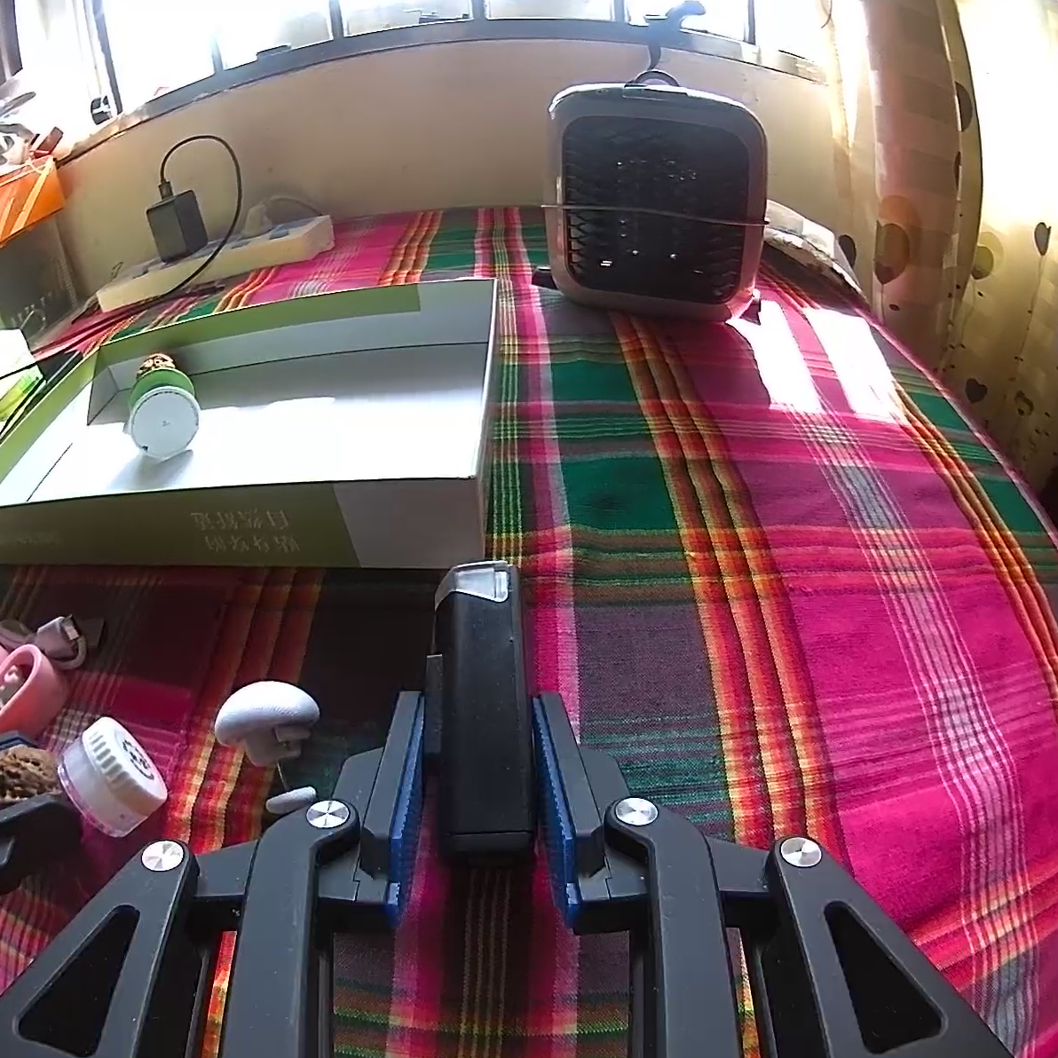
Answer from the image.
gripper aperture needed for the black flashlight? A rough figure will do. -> 2 centimetres, roughly.
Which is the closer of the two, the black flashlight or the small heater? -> The black flashlight is closer.
